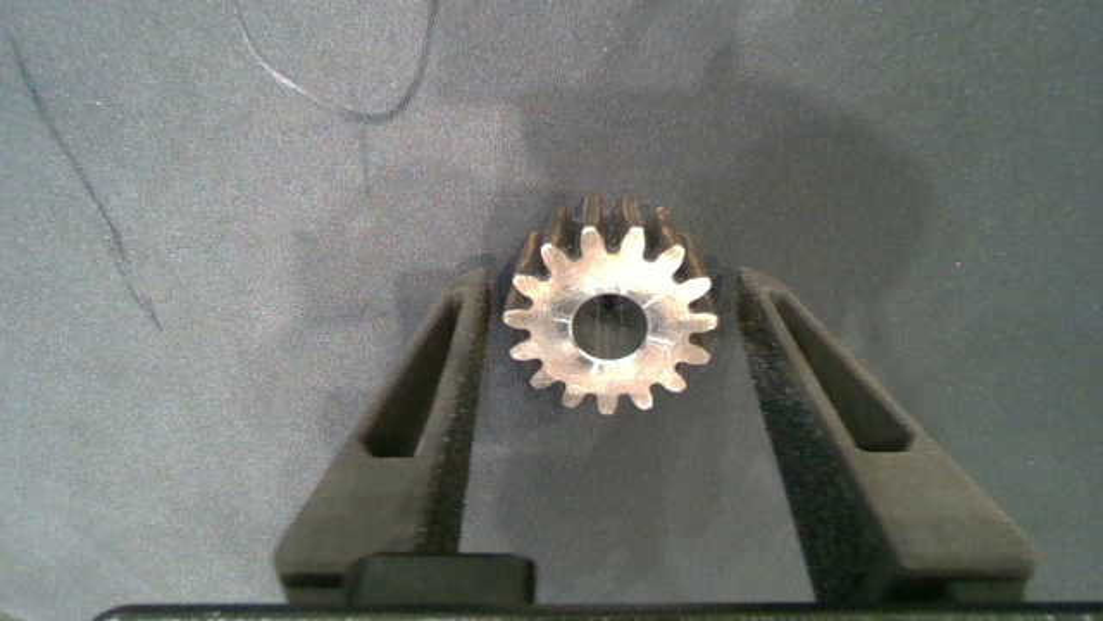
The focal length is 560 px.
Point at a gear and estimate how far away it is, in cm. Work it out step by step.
Pixel: (610, 307)
Endpoints: (512, 281), (709, 330)
Apparent size = sqrt((709 - 512)**2 + (330 - 281)**2) = 203 px
Real size ~ 4.0 cm
Depth = focal length * real size / apparent size = 560 * 4.0 / 203 = 11.0 cm
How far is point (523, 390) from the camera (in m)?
0.147
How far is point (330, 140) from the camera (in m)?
0.121
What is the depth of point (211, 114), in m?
0.120
